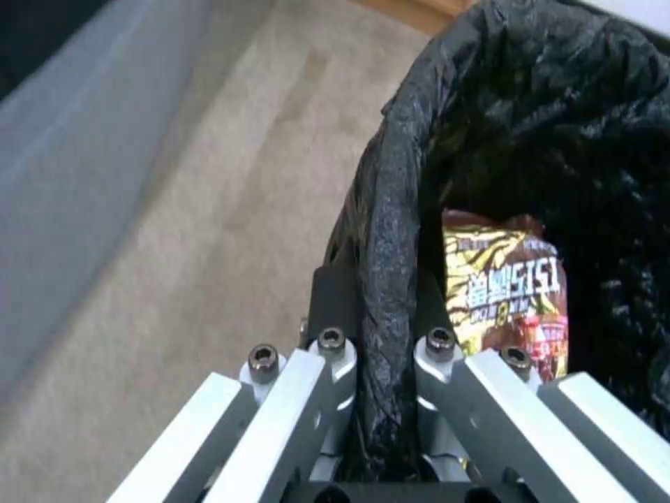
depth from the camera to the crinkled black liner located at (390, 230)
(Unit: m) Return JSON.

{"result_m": 0.104}

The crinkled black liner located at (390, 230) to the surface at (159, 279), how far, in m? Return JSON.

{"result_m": 0.455}

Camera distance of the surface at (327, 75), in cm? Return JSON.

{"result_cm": 72.5}

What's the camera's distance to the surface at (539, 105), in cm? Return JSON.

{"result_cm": 16.5}

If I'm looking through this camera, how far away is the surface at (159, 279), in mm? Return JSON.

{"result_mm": 474}

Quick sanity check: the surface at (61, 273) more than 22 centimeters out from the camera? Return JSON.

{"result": true}

